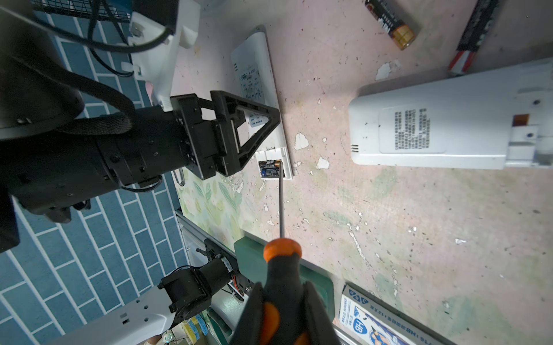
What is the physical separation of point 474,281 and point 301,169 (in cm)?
17.5

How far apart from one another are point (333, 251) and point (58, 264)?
66.2 centimetres

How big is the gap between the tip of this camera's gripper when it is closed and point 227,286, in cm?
50.5

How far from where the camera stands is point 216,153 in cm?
17.3

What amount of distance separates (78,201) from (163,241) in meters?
0.609

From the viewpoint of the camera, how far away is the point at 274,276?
8.0 centimetres

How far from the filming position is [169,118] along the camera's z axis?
6.36 inches

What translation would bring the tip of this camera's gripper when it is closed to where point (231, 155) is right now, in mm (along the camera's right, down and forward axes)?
(-43, -71, 76)

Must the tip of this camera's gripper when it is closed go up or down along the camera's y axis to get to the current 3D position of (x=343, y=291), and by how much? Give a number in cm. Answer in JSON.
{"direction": "down", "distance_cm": 7.5}

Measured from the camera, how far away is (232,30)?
0.803ft

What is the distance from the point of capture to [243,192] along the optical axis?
0.338 meters

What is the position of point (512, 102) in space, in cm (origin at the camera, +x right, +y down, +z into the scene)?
(12.2, -3.9, 10.3)

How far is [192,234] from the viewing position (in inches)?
24.12

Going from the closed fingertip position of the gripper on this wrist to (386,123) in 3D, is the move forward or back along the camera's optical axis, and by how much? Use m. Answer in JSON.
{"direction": "forward", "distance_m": 0.051}

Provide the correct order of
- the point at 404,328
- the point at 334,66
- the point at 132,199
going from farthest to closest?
the point at 132,199 > the point at 404,328 > the point at 334,66

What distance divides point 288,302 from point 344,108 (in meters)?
0.161

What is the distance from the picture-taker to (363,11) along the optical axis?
0.489ft

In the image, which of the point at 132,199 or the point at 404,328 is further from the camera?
the point at 132,199

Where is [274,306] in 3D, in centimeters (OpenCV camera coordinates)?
(-0.3, 4.1, 6.9)

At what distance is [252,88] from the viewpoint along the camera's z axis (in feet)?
0.802

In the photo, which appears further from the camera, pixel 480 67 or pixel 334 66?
pixel 334 66

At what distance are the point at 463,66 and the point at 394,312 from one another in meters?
0.219

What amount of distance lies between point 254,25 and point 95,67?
1.638ft

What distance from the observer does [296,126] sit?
0.223 m

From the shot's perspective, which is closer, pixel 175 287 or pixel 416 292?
pixel 416 292

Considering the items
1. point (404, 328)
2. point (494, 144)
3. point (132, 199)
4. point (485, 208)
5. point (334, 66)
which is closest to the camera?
point (494, 144)

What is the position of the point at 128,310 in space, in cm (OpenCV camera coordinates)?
(-24.4, 19.3, 30.7)
